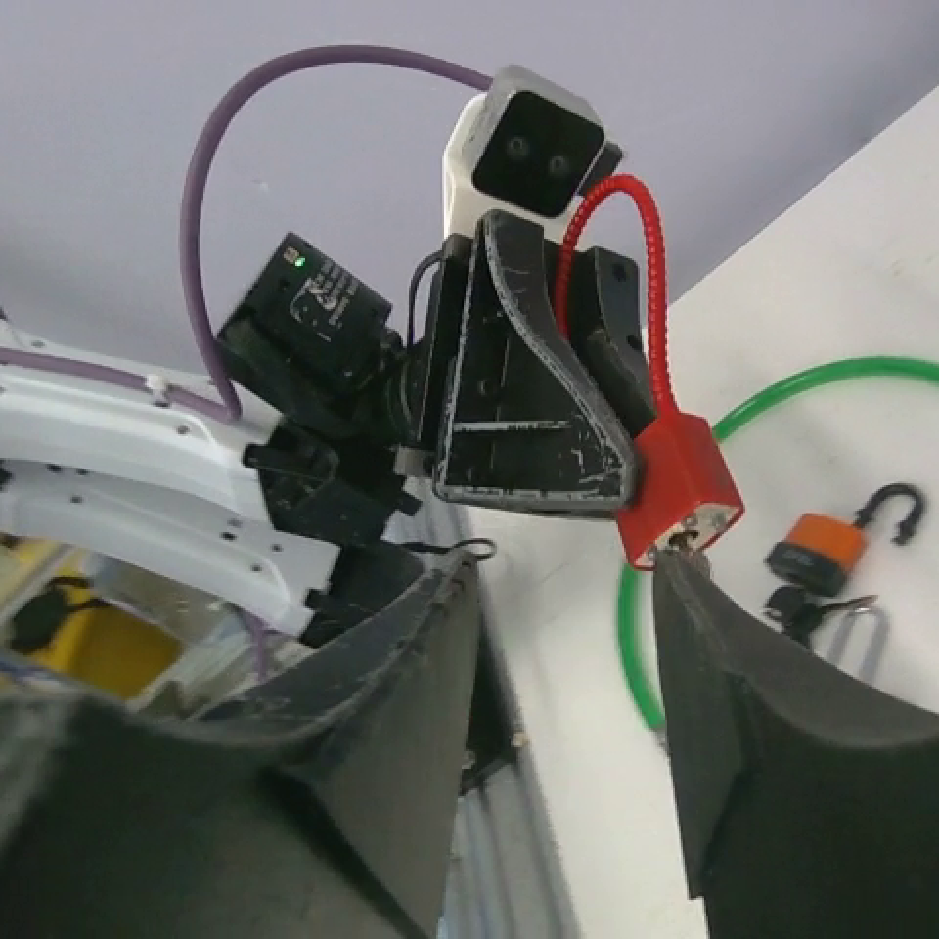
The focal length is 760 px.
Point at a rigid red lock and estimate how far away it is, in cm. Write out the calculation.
Pixel: (685, 503)
Endpoints: (648, 428), (691, 549)
Size in the image = √((691 - 648)² + (549 - 428)²) = 128 px
True size ≈ 3.4 cm
Depth = focal length · true size / size in the image = 760 · 3.4 / 128 = 20.2 cm
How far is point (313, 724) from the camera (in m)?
0.065
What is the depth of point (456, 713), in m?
0.125
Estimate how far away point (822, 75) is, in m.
0.728
